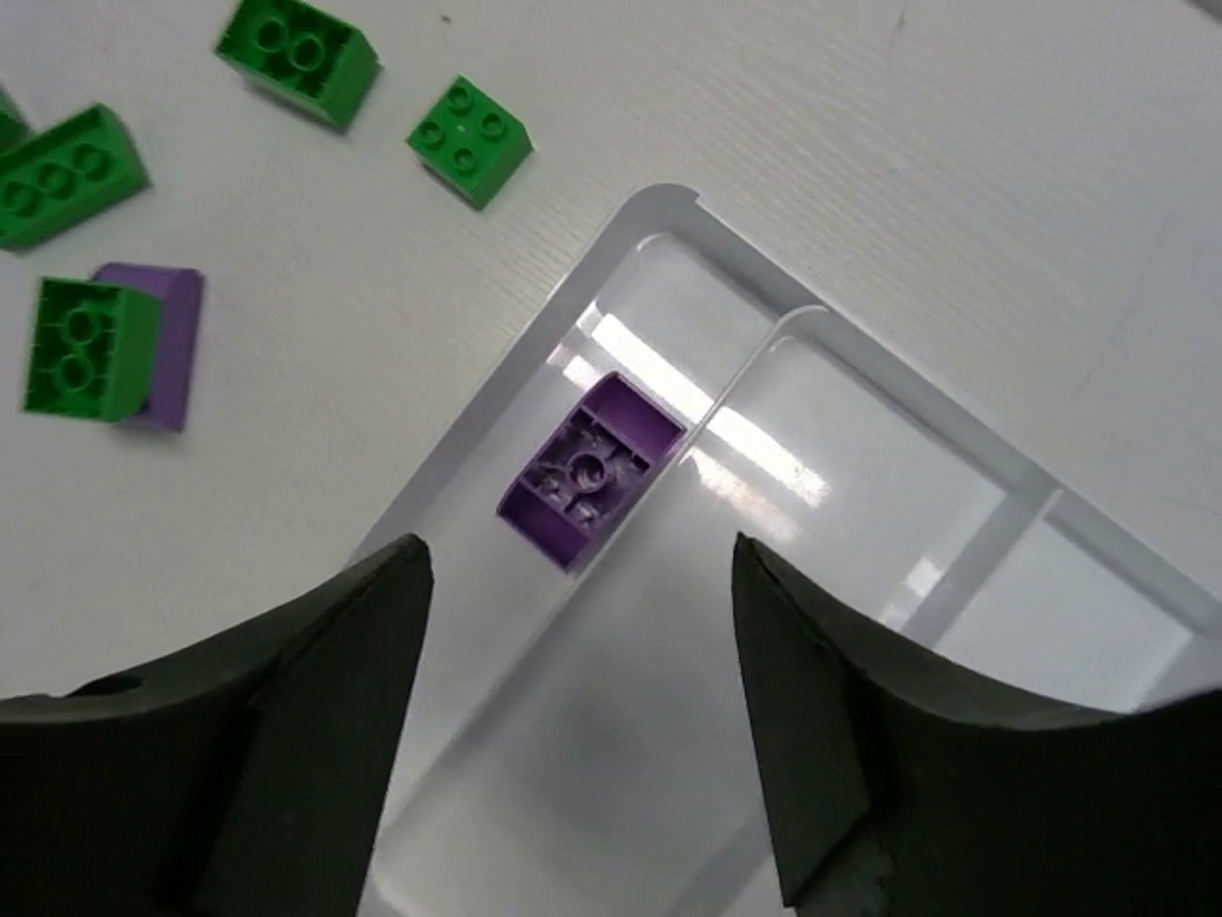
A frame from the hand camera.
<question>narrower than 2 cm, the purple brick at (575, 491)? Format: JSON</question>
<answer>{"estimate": false}</answer>
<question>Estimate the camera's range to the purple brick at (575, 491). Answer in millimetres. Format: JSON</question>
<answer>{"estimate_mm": 239}</answer>
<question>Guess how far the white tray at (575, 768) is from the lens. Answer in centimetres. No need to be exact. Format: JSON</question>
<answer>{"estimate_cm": 27}</answer>
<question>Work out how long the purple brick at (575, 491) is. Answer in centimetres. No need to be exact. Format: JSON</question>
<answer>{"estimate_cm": 6}</answer>
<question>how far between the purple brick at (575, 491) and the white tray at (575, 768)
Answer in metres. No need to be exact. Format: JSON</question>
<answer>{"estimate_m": 0.11}</answer>
